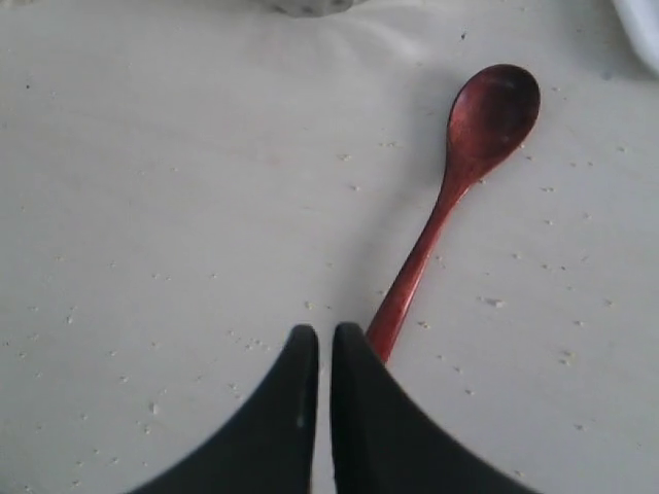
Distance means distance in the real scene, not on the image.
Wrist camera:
A straight line from the spot at 282,334 to the spot at 487,246 would be 11.8 cm long.
Between the spot at 647,188 and the spot at 431,450, the lens is nearest to the spot at 431,450.
In camera coordinates, the spot at 87,373 has a depth of 30.8 cm.
Of the spot at 170,128 and the spot at 282,334, the shallower in depth is the spot at 282,334.
Looking through the camera, the spot at 544,126 is about 26.4 cm away.
The spot at 487,246 has a depth from the camera of 25.7 cm.
